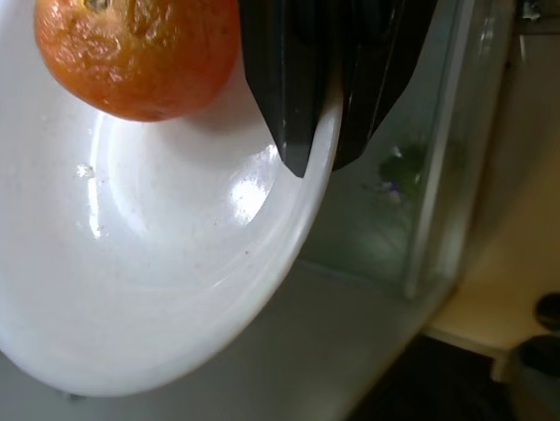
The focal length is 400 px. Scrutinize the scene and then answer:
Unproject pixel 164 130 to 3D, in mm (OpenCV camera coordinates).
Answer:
(-42, -29, 144)

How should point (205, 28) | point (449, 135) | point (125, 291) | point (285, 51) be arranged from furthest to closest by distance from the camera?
1. point (449, 135)
2. point (125, 291)
3. point (205, 28)
4. point (285, 51)

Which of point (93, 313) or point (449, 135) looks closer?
point (93, 313)

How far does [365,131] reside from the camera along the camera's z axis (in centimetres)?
7.9

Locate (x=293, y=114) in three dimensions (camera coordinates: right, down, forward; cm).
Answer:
(0.3, -1.8, 7.6)

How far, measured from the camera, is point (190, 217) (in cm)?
14.0

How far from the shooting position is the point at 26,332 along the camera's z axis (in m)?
0.133

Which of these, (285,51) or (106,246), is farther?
(106,246)

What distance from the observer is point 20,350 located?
0.419ft

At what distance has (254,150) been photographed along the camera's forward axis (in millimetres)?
127

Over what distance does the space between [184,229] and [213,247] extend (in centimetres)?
1.8

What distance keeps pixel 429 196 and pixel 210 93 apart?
0.503 meters

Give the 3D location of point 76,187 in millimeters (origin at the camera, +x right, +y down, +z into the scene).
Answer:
(-88, -10, 168)

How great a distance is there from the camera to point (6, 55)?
6.63 inches

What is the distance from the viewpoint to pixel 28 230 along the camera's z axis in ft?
0.527

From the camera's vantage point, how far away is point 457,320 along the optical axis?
32.74 inches

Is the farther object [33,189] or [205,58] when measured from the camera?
[33,189]

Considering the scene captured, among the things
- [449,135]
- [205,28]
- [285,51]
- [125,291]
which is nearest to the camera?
[285,51]

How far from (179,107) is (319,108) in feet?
0.190

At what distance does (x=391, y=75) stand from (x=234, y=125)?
6.7 centimetres

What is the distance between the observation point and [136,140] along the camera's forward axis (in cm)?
15.4

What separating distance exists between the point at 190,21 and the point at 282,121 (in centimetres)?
4.4

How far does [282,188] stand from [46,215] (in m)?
0.115
